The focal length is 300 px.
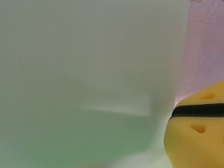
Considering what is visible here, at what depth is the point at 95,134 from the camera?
0.119m

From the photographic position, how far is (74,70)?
0.104 m

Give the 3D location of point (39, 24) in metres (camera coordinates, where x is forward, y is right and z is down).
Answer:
(0.092, -0.021, -0.018)

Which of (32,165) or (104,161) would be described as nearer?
(32,165)

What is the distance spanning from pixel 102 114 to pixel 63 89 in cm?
2.1

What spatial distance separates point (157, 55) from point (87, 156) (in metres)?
0.050

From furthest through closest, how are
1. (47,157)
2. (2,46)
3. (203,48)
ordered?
1. (203,48)
2. (47,157)
3. (2,46)

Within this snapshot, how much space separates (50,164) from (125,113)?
0.035m

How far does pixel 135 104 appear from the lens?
0.128 meters

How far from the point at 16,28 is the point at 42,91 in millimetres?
22

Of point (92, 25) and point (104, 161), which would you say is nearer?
point (92, 25)

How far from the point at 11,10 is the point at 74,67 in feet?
0.092

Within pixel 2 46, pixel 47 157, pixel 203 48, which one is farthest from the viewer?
pixel 203 48

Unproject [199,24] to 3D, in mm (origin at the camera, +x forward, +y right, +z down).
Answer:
(139, 41, -28)

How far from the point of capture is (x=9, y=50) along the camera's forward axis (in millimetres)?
89

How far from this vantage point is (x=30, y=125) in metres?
0.100

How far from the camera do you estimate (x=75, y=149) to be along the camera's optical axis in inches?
4.50

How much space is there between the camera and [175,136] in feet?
0.353

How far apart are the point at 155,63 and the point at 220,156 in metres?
0.053

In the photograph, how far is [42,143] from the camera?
105 millimetres

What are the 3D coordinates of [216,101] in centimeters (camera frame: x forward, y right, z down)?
(11.2, 3.9, 0.7)

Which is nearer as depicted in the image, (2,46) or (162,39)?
(2,46)

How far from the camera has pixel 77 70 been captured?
0.105 m
